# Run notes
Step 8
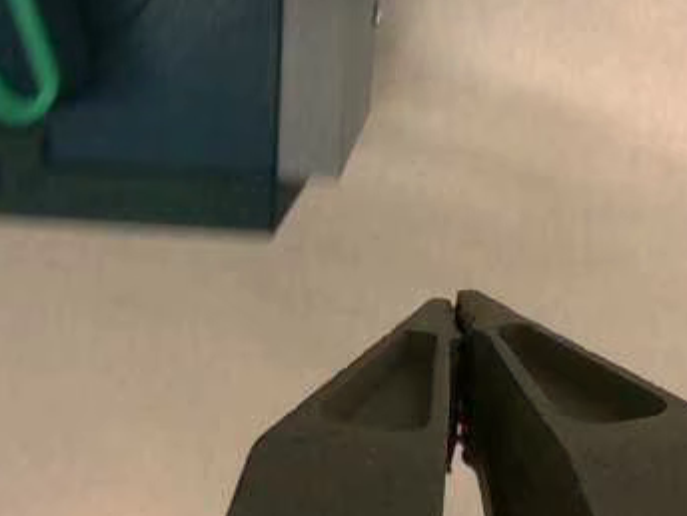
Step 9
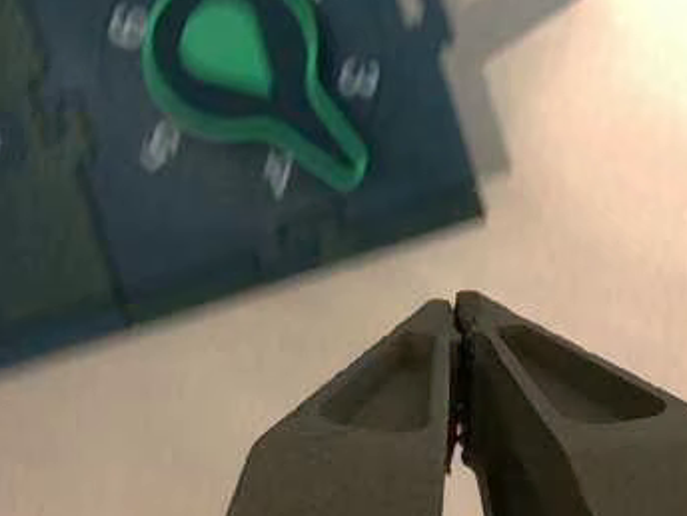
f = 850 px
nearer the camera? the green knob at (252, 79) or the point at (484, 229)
The green knob at (252, 79).

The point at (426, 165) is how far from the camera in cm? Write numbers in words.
Twenty-two centimetres.

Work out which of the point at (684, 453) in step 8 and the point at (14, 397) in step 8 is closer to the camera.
The point at (684, 453) in step 8.

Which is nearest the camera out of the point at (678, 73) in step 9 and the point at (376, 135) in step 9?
The point at (376, 135) in step 9.

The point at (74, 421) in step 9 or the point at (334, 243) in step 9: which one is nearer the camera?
The point at (334, 243) in step 9.

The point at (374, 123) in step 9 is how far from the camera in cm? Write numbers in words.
Twenty-two centimetres.

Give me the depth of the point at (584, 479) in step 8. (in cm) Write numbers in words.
Eight centimetres.

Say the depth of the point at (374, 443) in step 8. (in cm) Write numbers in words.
Nine centimetres.

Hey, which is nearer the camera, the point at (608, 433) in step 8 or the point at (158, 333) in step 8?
The point at (608, 433) in step 8.

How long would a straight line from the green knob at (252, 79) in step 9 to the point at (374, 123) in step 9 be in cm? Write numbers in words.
Three centimetres.

